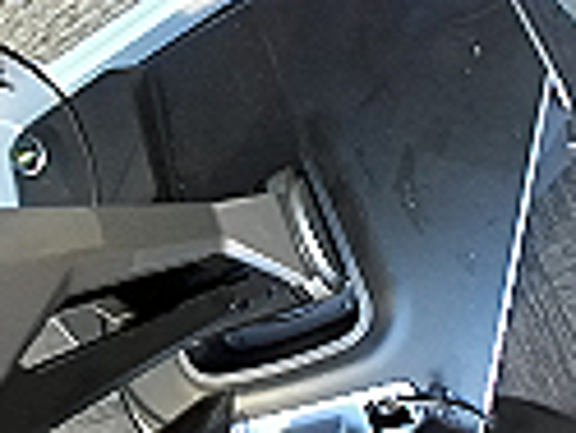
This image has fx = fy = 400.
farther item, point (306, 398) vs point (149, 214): point (306, 398)
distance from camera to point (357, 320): 0.378 meters
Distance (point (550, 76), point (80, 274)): 0.387 meters
